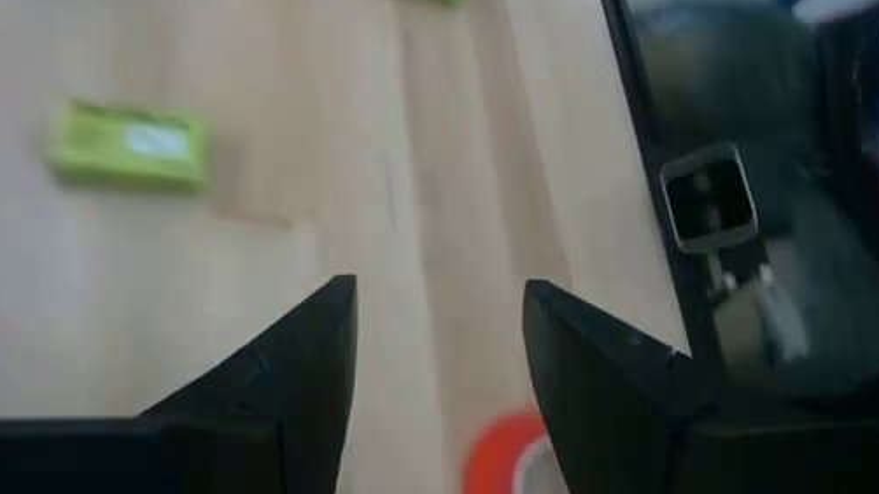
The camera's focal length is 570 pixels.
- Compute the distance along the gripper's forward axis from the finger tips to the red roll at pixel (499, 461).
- Still 2.7 inches.
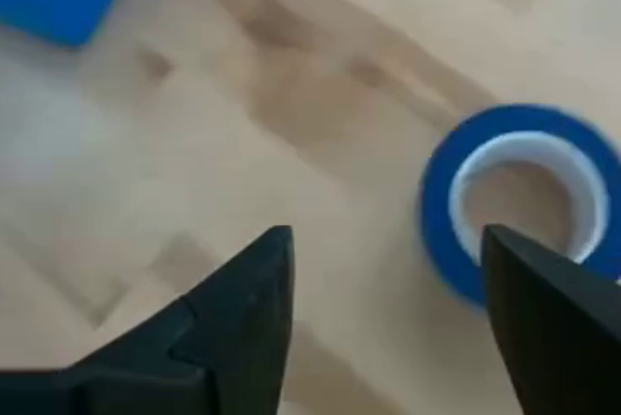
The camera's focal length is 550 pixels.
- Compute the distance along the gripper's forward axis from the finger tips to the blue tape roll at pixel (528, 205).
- Still 2.9 inches.
